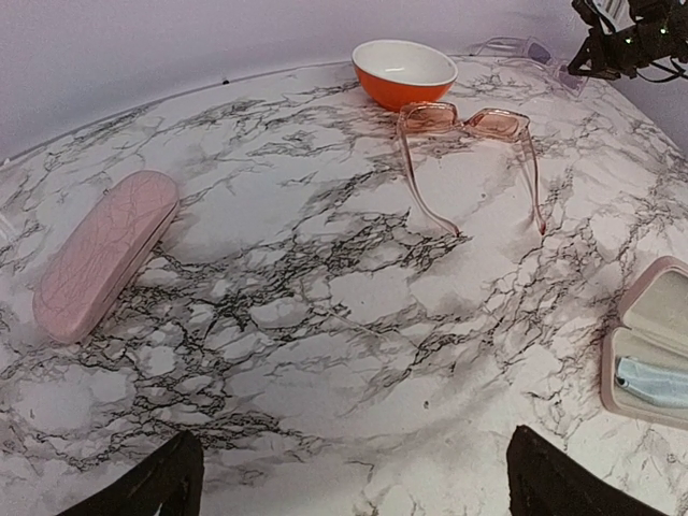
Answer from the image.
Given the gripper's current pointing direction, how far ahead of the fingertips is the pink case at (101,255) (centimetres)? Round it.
Estimated 14 centimetres.

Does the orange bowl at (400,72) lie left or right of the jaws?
Right.

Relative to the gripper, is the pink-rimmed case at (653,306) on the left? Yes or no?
no

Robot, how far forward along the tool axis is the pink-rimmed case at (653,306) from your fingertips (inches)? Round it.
5 inches.

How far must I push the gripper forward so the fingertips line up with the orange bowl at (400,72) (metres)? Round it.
The orange bowl at (400,72) is 0.39 metres ahead.

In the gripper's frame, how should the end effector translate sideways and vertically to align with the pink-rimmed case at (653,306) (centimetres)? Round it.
Aligning the claw with the pink-rimmed case at (653,306) in the gripper frame takes 23 centimetres to the right and 3 centimetres down.

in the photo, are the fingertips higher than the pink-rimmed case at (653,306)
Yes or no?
No.

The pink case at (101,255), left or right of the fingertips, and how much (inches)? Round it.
For the pink case at (101,255): 7 inches to the left.

